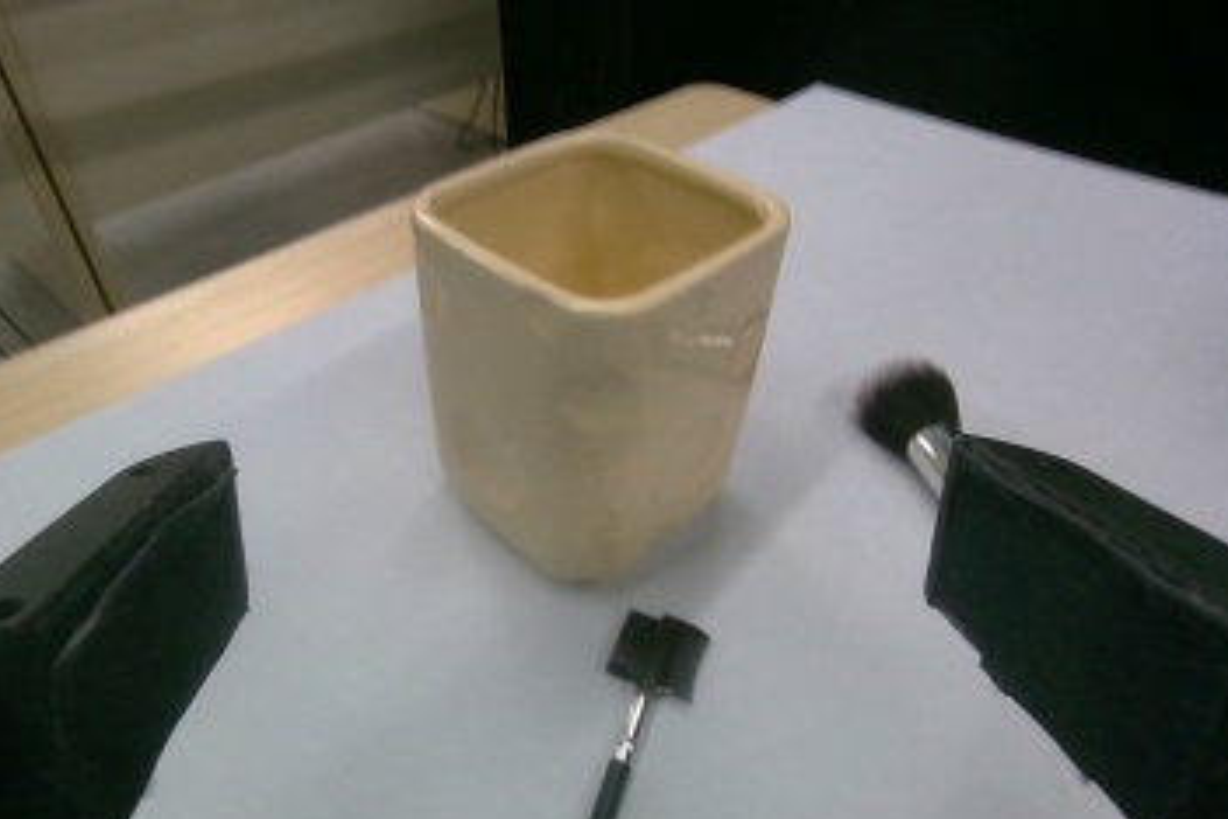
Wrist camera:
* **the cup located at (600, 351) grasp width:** 4 inches
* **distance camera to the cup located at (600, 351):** 7 inches
